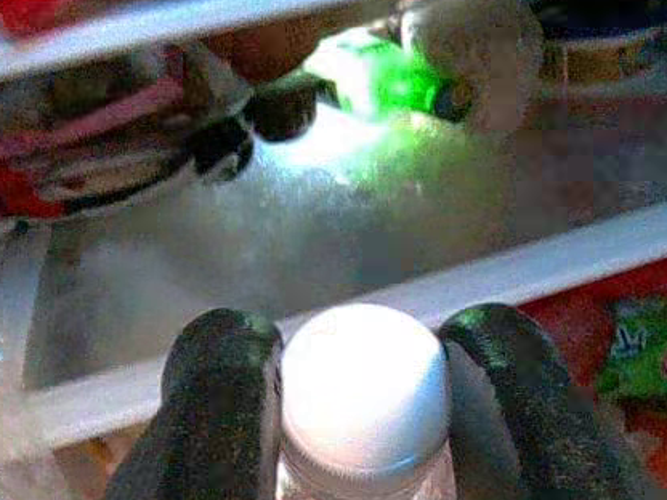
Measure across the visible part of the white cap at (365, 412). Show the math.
Physical size ≈ 2.8 cm
Edge pixels: (362, 304), (369, 496)
Size in the image = √((369 − 362)² + (496 − 304)²) = 192 px
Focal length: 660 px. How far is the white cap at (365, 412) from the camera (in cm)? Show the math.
Depth = focal length × physical size ÷ size in the image = 660 × 2.8 ÷ 192 = 9.6 cm
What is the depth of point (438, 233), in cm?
39.8
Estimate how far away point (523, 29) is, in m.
0.487
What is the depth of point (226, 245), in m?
0.435
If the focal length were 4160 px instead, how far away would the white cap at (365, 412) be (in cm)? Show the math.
Depth = focal length × physical size ÷ size in the image = 4160 × 2.8 ÷ 192 = 60.7 cm
